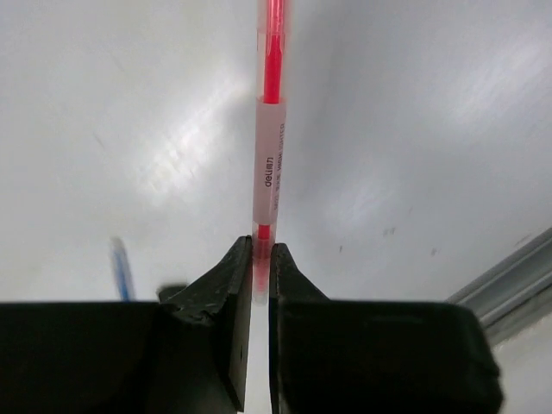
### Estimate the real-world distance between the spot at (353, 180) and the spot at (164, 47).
Approximately 144 mm.

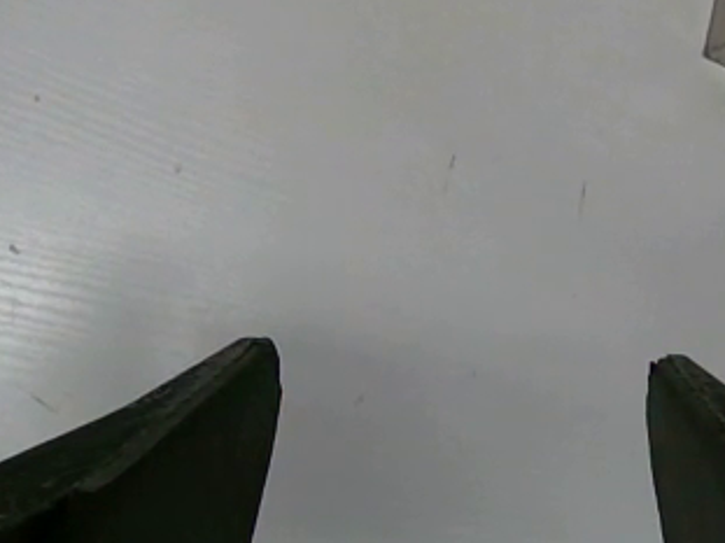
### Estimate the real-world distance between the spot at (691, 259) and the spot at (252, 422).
Approximately 329 mm.

